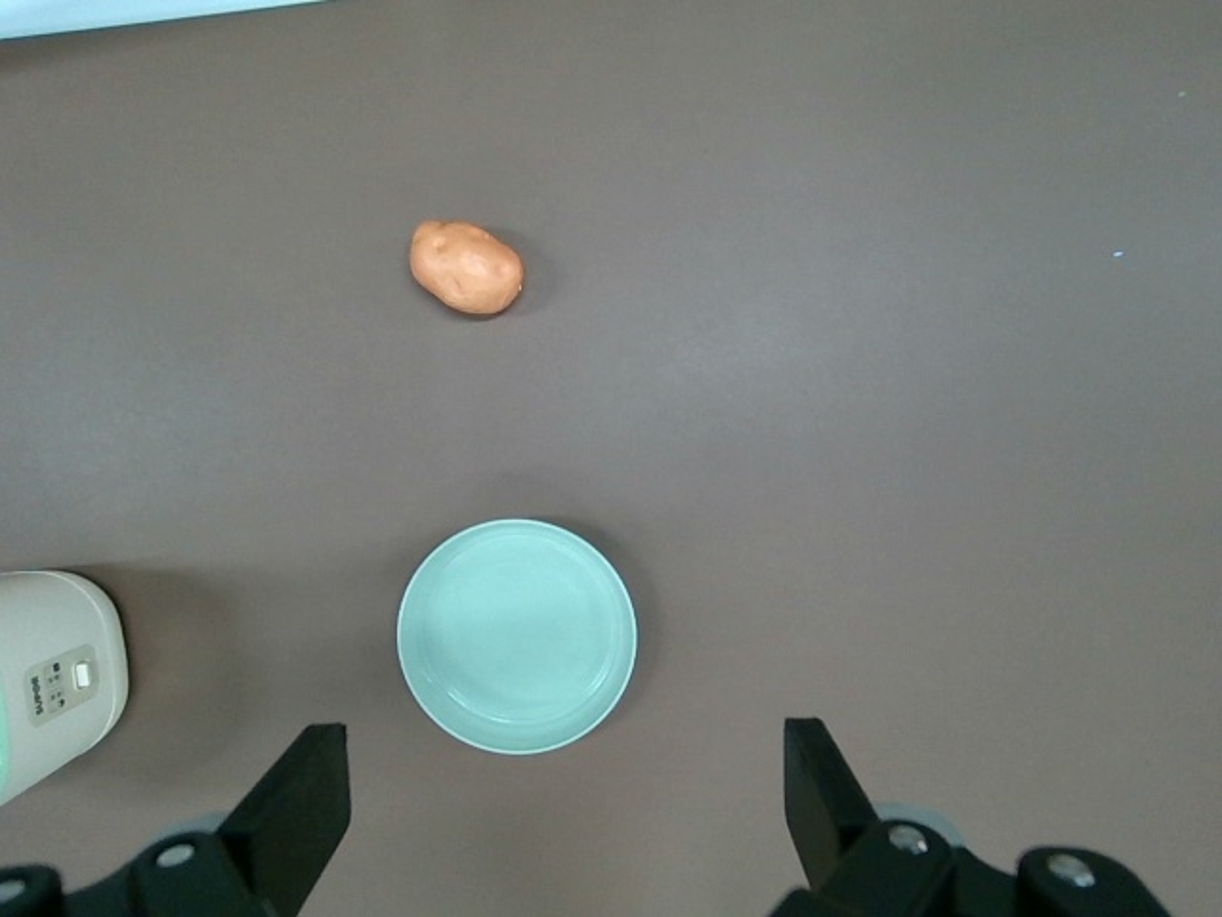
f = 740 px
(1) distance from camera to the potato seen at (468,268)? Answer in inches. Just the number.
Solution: 22.2
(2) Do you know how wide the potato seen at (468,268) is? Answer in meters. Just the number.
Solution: 0.064
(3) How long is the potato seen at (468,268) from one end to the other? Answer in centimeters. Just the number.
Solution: 9.2
